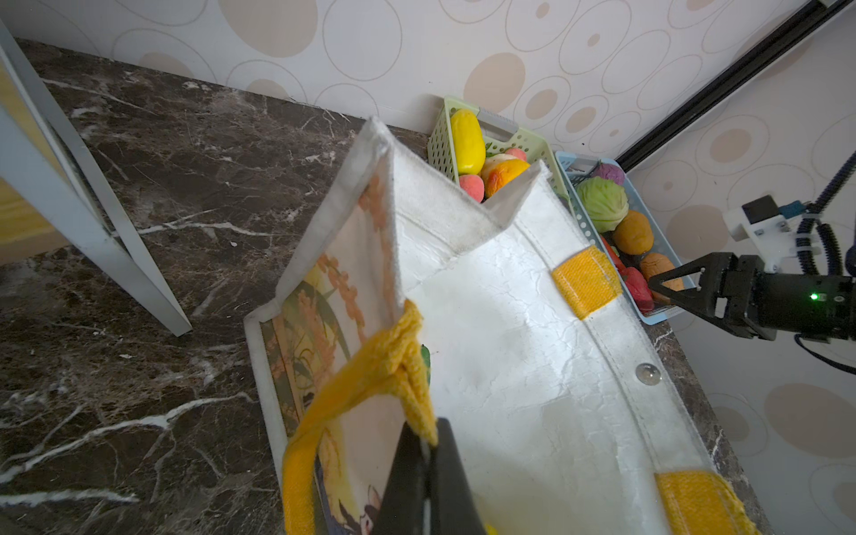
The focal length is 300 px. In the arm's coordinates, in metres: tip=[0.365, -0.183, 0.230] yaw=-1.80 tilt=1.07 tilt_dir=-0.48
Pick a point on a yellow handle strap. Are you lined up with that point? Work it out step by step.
Yellow handle strap: at (384, 368)
Spot straight below the gripper: (316, 455)
Gap right in the image ≈ -0.018 m (measured parallel to the ground, though from here the point appears right of the landing spot)
Gap up in the image ≈ 0.016 m
Image right, in the arm's axes = (cos(yaw), sin(yaw)) = (cos(-1.80), sin(-1.80)) = (-0.227, -0.974)
Image up, in the arm's axes = (-sin(yaw), cos(yaw)) = (0.974, -0.227)
Move = gap right × image right + gap up × image up = -0.018 × (-0.227, -0.974) + 0.016 × (0.974, -0.227) = (0.020, 0.014) m
New position = tip + move = (0.365, -0.183) + (0.020, 0.014) = (0.385, -0.169) m
Length of the move = √(0.020² + 0.014²) = 0.024 m
Lined up (within 0.02 m)? 0.024 ≥ 0.02, so no
